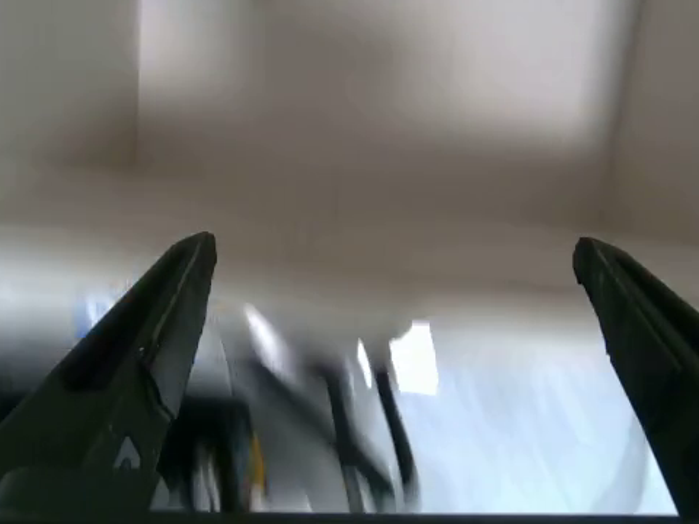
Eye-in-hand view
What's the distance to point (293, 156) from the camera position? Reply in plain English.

Estimated at 34.8 cm.

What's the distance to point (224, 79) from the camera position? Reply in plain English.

Estimated at 33.6 cm.

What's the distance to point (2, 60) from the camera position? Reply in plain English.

Estimated at 20.8 cm.

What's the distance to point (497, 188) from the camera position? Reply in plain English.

Estimated at 35.1 cm.

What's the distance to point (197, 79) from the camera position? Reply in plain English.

Estimated at 33.5 cm.

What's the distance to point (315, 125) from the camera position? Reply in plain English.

Estimated at 34.4 cm.

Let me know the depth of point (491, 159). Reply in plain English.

It's roughly 34.8 cm from the lens.

